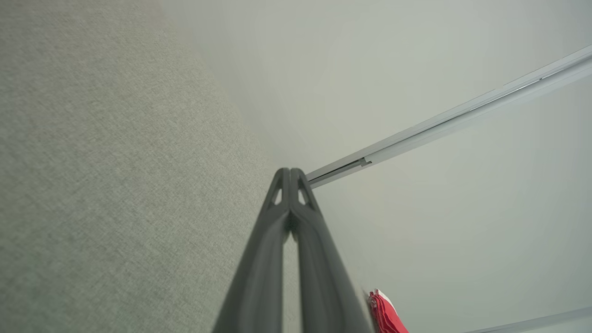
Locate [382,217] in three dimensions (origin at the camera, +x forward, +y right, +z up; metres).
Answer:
(0.814, 0.317, -0.206)

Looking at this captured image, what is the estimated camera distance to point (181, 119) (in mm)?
260

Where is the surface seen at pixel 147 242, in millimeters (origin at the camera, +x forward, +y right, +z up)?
(169, -111, -62)

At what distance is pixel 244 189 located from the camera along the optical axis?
0.299m

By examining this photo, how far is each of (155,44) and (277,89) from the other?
0.418 meters

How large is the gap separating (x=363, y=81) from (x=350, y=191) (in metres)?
0.367

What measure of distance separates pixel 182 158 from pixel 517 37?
797 millimetres

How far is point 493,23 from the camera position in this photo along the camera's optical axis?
0.530m

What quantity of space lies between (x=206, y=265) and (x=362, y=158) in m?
0.619

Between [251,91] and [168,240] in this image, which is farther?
[251,91]

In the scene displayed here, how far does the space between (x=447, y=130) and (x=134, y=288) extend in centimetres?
77.1

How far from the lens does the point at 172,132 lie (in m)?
0.238

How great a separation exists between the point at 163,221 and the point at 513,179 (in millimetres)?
926

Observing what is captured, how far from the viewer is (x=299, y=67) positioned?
0.644 m

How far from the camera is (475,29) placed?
1.777 feet

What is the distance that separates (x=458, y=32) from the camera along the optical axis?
0.550m

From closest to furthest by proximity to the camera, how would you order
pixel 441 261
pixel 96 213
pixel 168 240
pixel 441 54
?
1. pixel 96 213
2. pixel 168 240
3. pixel 441 54
4. pixel 441 261

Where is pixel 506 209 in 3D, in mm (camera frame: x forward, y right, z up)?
(722, 699, -163)

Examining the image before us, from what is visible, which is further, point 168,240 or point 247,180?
point 247,180

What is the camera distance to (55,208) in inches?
5.18

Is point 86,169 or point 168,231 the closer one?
point 86,169

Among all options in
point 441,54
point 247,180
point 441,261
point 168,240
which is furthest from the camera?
point 441,261

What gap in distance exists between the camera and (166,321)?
0.156 m
